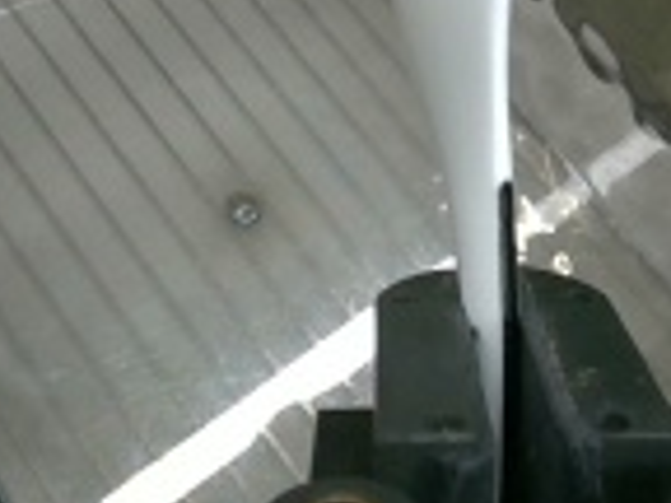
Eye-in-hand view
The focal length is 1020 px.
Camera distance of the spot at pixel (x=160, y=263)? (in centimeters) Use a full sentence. The camera is separated from the spot at pixel (x=160, y=263) by 22.2 cm.
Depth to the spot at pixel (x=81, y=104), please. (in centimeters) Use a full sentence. The picture puts the spot at pixel (x=81, y=104) at a depth of 23.6 cm.
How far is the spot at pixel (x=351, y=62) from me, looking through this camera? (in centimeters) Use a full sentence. The camera is separated from the spot at pixel (x=351, y=62) by 25.2 cm.
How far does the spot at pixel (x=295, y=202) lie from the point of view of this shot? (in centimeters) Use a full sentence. The spot at pixel (x=295, y=202) appears at a camera distance of 23.3 cm.
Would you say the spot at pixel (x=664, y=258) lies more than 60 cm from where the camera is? No
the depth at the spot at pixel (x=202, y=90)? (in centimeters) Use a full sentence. From the viewpoint of this photo, the spot at pixel (x=202, y=90) is 24.2 cm away.
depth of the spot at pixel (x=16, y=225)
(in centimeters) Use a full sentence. The estimated depth of the spot at pixel (x=16, y=225) from the camera is 22.0 cm.
